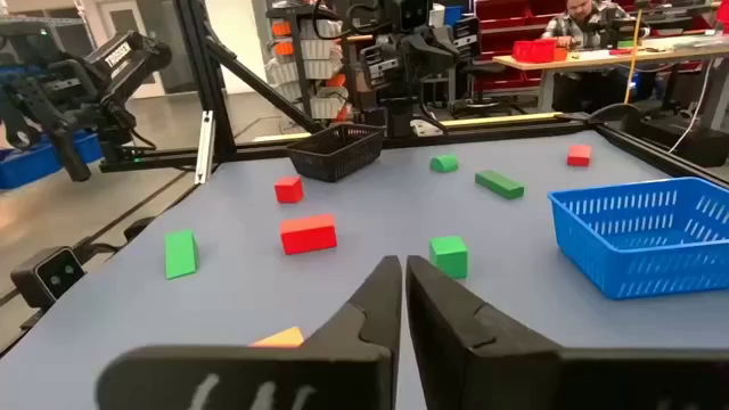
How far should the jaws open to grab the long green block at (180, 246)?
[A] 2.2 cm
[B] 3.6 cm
B
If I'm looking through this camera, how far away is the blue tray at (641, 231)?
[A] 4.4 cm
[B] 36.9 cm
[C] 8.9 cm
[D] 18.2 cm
B
